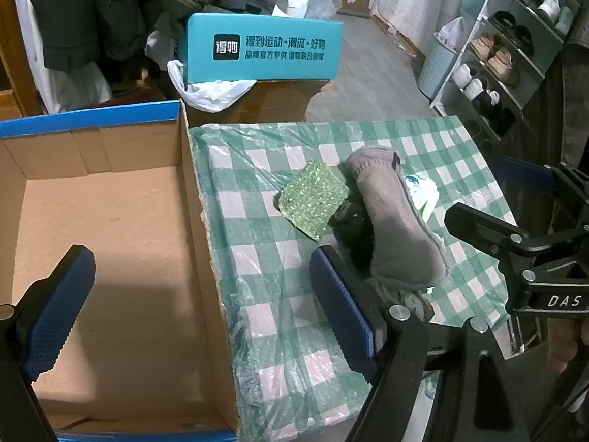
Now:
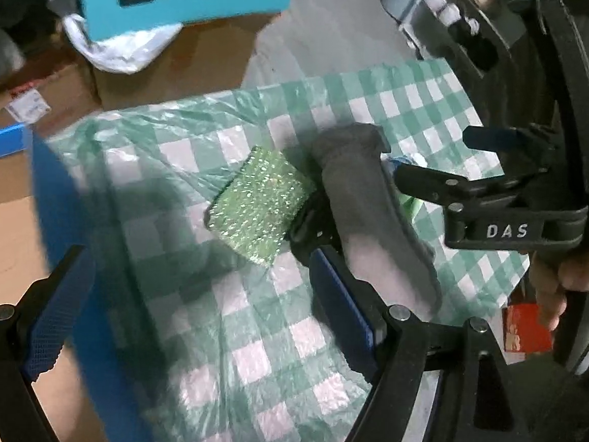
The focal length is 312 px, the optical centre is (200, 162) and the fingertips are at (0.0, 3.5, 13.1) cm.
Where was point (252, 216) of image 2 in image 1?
[307, 203]
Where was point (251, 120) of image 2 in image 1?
[308, 144]
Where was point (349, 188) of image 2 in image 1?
[375, 184]
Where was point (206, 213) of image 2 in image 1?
[275, 198]
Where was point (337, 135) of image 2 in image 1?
[367, 153]
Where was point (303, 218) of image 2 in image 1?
[343, 207]
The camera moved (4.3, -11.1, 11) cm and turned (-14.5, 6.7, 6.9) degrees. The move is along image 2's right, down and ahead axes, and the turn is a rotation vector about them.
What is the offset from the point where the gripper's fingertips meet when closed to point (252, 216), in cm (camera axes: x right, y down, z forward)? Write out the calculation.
Same point in image 1: (307, 203)
Lens distortion: small
Without the rotation = (307, 203) rotated by (14.5, -6.7, -6.9) degrees = (267, 113)
Disparity in y = 113 - 216 = -103 px
Pixels from centre = 113 - 162 = -49 px
Depth = (focal length * move down - pixels from centre * move ahead) / disparity = (312 * (-11.1) - (-49) * 11) / (-103) = (-3463.2 - (-539)) / (-103) = -2924.2 / (-103) = 28.4 cm
Right of the camera = (x - centre x) * depth / focal length = (252 - 200) * 28.4 / 312 = 4.7 cm
Down from the camera = (y - centre y) * depth / focal length = (216 - 162) * 28.4 / 312 = 4.9 cm
Offset = (right, down, depth) - fingertips = (4.7, 4.9, 28.4) - (0.0, 3.5, 13.1) = (4.7, 1.4, 15.3) cm
Between the fingers? no
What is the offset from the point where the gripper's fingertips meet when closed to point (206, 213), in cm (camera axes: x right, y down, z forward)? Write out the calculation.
Same point in image 1: (275, 198)
Lens distortion: small
Without the rotation = (275, 198) rotated by (14.5, -6.7, -6.9) degrees = (236, 112)
Disparity in y = 112 - 213 = -101 px
Pixels from centre = 112 - 162 = -50 px
Depth = (focal length * move down - pixels from centre * move ahead) / disparity = (312 * (-11.1) - (-50) * 11) / (-101) = (-3463.2 - (-550)) / (-101) = -2913.2 / (-101) = 28.8 cm
Right of the camera = (x - centre x) * depth / focal length = (206 - 200) * 28.8 / 312 = 0.6 cm
Down from the camera = (y - centre y) * depth / focal length = (213 - 162) * 28.8 / 312 = 4.7 cm
Offset = (right, down, depth) - fingertips = (0.6, 4.7, 28.8) - (0.0, 3.5, 13.1) = (0.6, 1.2, 15.7) cm
Between the fingers? no
